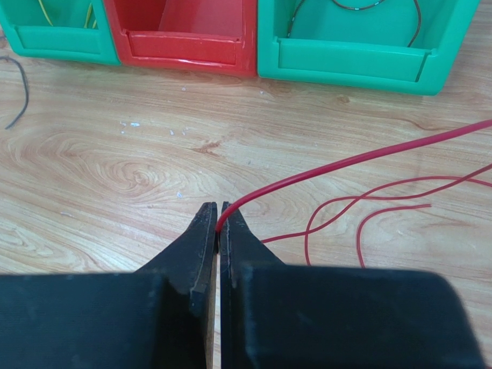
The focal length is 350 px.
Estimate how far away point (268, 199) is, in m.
0.263
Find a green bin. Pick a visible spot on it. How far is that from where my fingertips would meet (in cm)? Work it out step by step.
Where the fingertips would meet: pixel (216, 214), depth: about 14.9 cm
Green bin: pixel (344, 48), depth: about 22.2 cm
Ahead = object depth - fingertip depth = 22.2 - 14.9 = 7.3 cm
Right of the fingertips: about 8.3 cm
Down from the fingertips: about -9.8 cm
Straight-line distance = sqrt(ahead^2 + right^2 + down^2) = sqrt(7.3^2 + 8.3^2 + (-9.8)^2) = 14.8 cm
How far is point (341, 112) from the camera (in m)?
0.261
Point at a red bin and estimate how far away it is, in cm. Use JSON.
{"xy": [182, 22], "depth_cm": 31.5}
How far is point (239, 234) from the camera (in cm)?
10.5
